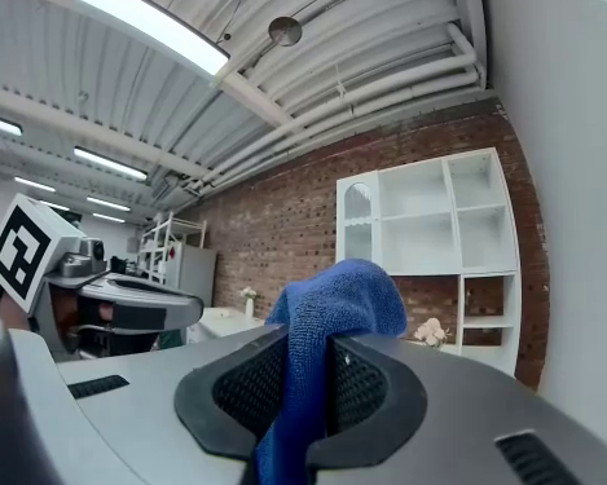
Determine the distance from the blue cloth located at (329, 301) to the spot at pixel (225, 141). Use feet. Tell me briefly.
Just about 9 ft.
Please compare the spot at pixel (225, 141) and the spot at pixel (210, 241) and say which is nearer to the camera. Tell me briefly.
The spot at pixel (225, 141), it seems.
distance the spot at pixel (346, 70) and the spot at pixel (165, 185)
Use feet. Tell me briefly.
Approximately 12 ft.
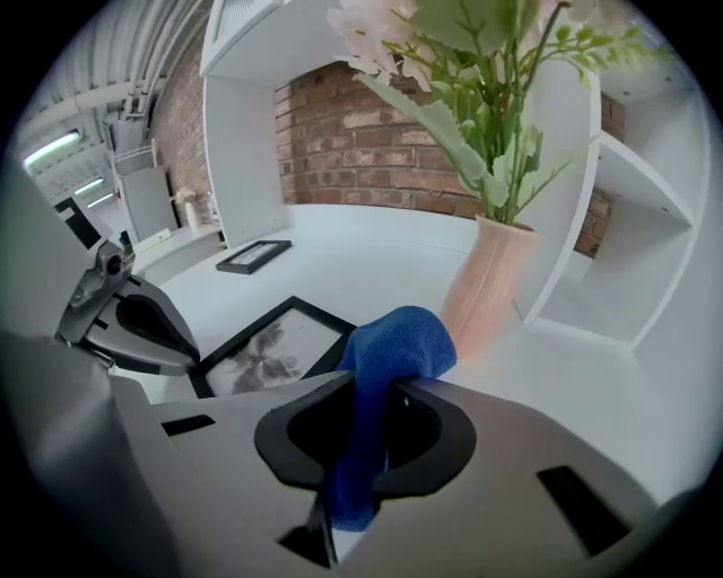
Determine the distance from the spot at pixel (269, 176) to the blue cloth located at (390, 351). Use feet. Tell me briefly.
Just about 2 ft.
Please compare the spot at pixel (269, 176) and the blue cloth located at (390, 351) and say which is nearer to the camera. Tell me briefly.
The blue cloth located at (390, 351), it seems.
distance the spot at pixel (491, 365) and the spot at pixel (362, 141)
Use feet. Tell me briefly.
Approximately 2 ft.
